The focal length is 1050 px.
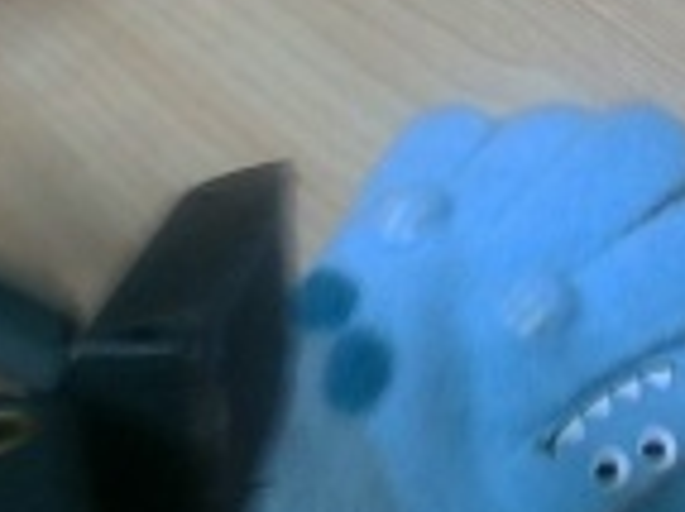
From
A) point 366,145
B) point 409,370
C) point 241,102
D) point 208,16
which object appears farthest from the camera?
point 208,16

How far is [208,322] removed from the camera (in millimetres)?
75

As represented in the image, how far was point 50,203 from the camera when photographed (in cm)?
24.8

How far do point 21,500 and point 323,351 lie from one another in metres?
0.114

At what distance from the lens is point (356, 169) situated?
221mm

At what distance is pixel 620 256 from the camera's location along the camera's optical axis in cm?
17.6

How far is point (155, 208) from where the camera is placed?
0.771ft

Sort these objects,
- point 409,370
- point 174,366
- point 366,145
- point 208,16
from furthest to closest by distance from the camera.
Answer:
point 208,16 > point 366,145 > point 409,370 > point 174,366

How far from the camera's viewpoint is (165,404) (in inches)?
2.87

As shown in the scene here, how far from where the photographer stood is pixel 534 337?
173 millimetres

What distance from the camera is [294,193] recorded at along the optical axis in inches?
8.78

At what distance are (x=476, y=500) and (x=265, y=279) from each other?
0.274 feet

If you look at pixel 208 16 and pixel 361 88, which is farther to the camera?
pixel 208 16

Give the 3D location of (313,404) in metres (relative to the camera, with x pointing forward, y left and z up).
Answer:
(0.174, 0.004, -0.024)

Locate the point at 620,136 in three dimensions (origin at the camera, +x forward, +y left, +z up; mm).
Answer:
(187, -51, 22)

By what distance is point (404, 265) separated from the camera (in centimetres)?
18.5

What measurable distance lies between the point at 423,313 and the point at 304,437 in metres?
0.029

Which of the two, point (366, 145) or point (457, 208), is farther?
point (366, 145)

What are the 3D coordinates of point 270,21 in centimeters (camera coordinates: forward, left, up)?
(25.5, 1.7, 5.8)

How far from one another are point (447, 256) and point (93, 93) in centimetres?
12.0

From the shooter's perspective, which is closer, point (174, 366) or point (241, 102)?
point (174, 366)

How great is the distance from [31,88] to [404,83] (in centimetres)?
10.4

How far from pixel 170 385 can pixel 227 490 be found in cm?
1.1
